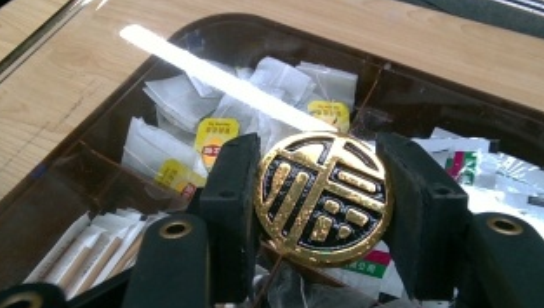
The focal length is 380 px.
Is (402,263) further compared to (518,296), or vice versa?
(402,263)

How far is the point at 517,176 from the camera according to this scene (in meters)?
0.193

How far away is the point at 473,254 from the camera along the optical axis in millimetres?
67

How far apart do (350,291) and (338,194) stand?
8.7cm

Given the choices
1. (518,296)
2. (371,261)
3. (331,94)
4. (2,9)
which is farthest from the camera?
(2,9)

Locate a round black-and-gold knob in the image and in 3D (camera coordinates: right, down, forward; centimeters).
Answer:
(324,197), at (1.2, 1.0, 8.6)

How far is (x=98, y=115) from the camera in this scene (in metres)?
0.210

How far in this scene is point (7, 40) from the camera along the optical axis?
341mm

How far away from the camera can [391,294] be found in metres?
0.158

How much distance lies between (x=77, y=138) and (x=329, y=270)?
0.145 meters

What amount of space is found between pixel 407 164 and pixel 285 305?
4.02 inches

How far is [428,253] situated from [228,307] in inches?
4.27

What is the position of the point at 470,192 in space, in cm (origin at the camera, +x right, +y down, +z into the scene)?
(10.1, 1.9, 18.8)

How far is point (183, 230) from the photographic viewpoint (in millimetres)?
70

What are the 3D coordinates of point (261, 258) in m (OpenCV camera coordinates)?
(-0.004, 0.046, 0.171)

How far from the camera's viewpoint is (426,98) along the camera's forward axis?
0.721 feet

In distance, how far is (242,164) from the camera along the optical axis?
85 mm

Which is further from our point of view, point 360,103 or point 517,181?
point 360,103
